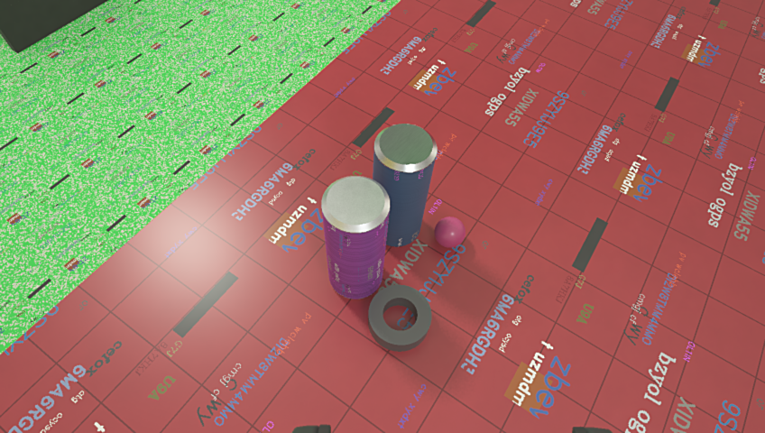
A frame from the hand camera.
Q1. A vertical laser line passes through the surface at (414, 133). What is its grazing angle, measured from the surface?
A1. about 90 degrees

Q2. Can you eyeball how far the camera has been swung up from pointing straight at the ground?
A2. about 33 degrees

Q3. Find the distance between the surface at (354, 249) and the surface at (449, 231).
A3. about 13.4 centimetres

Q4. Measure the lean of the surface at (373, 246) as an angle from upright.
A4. about 0 degrees

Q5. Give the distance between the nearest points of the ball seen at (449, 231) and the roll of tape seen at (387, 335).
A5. about 6.0 centimetres

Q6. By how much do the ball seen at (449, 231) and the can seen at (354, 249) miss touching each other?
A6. about 6.2 centimetres

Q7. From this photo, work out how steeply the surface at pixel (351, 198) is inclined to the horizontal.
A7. about 0 degrees

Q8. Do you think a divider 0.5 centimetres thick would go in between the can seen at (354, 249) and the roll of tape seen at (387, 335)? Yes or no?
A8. yes

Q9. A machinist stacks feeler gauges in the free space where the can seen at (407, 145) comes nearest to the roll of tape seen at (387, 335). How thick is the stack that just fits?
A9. about 4.9 centimetres

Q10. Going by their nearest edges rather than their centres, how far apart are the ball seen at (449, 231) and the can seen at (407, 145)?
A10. about 1.4 centimetres

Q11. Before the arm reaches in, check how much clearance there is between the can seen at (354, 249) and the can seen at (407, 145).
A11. about 1.8 centimetres

